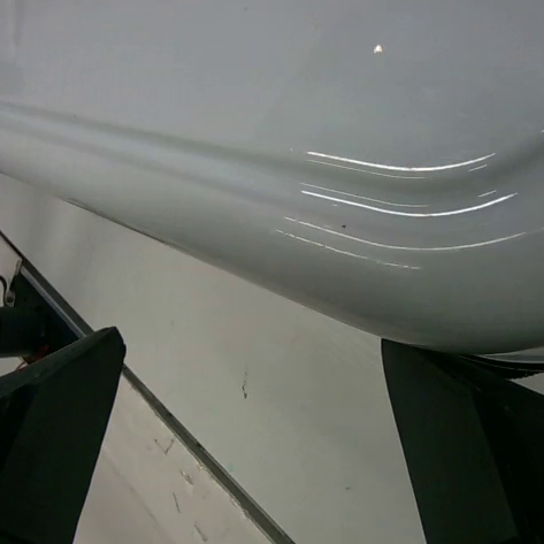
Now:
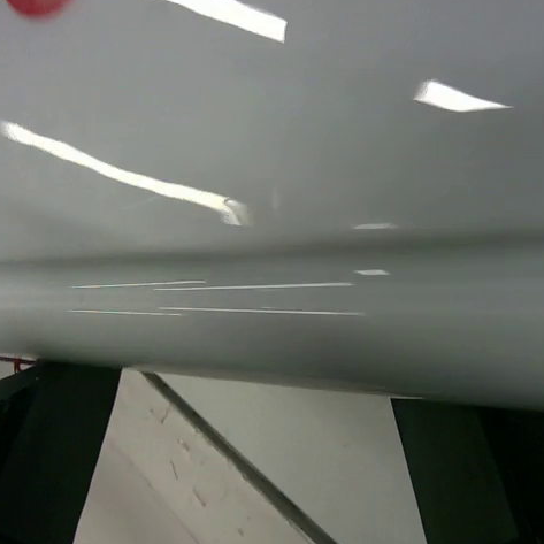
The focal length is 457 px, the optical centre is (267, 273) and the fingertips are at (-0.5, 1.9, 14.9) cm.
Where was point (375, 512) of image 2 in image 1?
out of view
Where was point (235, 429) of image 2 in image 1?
[238, 464]
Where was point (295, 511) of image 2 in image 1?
out of view
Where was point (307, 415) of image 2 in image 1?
[308, 441]
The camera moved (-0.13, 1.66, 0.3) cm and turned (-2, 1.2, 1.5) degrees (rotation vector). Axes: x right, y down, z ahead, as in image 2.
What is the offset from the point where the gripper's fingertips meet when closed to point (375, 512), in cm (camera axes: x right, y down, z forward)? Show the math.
Match in image 1: out of view, so can't triangulate
Estimated depth ~ 31.6 cm
Right of the camera ~ 7.5 cm
Down from the camera ~ 16.7 cm
From the fingertips = (right, down, depth) - fingertips = (7.5, 16.7, 31.6) - (-0.5, 1.9, 14.9) = (8.0, 14.8, 16.7) cm
Between the fingers? no
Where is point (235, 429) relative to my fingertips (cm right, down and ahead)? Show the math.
Match in image 1: (238, 464)
Lens distortion: small
With the camera's turn undone = (238, 464) rotated by (2, -1.2, -1.5) degrees = (234, 447)
Disparity in y = 447 - 429 = 18 px
Pixels from centre = 447 - 273 = 174 px
Depth = (focal length * move down - pixels from centre * move ahead) / disparity = (457 * 1.66 - 174 * 0.3) / 18 = (758.62 - 52.2) / 18 = 706.42 / 18 = 39.2 cm
Right of the camera = (x - centre x) * depth / focal length = (235 - 267) * 39.2 / 457 = -2.7 cm
Down from the camera = (y - centre y) * depth / focal length = (429 - 273) * 39.2 / 457 = 13.4 cm
From the fingertips = (right, down, depth) - fingertips = (-2.7, 13.4, 39.2) - (-0.5, 1.9, 14.9) = (-2.2, 11.5, 24.3) cm
Between the fingers? no
